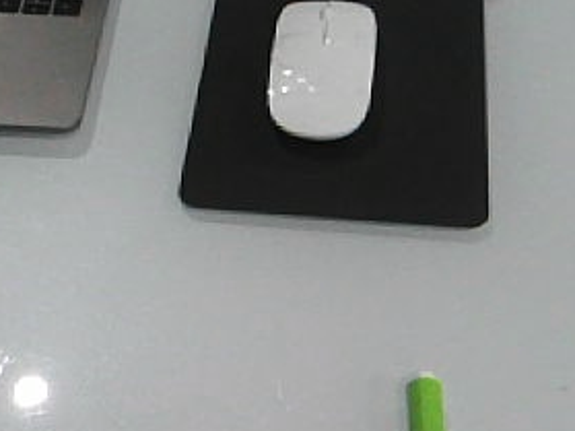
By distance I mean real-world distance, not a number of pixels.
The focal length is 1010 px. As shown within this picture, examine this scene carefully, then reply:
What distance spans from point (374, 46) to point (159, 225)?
0.16 metres

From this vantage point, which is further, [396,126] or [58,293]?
[396,126]

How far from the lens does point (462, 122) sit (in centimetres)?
58.5

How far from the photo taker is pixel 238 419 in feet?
1.53

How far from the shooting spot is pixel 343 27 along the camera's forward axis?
1.965 ft

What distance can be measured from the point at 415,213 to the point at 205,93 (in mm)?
144

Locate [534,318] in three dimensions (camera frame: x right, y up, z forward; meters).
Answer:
(0.119, -0.051, 0.506)

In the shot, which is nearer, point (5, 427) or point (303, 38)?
point (5, 427)

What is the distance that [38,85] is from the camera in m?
0.59

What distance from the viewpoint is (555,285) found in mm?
519

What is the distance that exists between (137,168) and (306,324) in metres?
0.14

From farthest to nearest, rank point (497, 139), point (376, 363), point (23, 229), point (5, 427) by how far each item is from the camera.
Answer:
point (497, 139) > point (23, 229) > point (376, 363) > point (5, 427)

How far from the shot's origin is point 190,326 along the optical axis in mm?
497

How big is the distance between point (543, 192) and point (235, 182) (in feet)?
0.53

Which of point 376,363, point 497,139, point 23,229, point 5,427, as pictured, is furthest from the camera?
point 497,139

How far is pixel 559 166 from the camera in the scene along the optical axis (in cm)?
57.0

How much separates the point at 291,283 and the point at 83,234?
0.11 m

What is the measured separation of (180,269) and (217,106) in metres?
0.12

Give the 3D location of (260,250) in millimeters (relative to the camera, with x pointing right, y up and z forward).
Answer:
(-14, -18, 528)

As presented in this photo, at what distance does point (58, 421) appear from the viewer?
460 mm

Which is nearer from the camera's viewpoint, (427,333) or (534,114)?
(427,333)

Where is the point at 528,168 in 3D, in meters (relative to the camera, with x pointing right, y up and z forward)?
(0.129, 0.025, 0.568)

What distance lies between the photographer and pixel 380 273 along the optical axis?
20.53 inches
